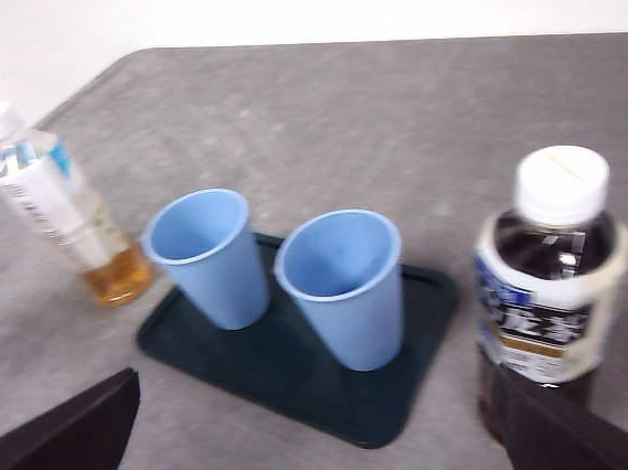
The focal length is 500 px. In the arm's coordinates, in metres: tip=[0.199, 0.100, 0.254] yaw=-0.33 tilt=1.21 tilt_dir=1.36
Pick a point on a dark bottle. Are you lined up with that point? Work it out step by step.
Dark bottle: at (547, 292)
Spot straight below the gripper: below the picture
Gap right in the picture ≈ 0.079 m
Gap up in the picture ≈ 0.075 m
Picture right, in the arm's axes = (cos(yaw), sin(yaw)) = (cos(-0.33), sin(-0.33)) = (0.946, -0.324)
Picture up, in the arm's axes = (-sin(yaw), cos(yaw)) = (0.324, 0.946)
Move = gap right × picture right + gap up × picture up = 0.079 × (0.946, -0.324) + 0.075 × (0.324, 0.946) = (0.099, 0.045) m
Target = tip + move = (0.199, 0.100) + (0.099, 0.045) = (0.298, 0.145) m
Distance to move = √(0.099² + 0.045²) = 0.109 m
Lined up (within 0.02 m)? 0.109 ≥ 0.02, so no
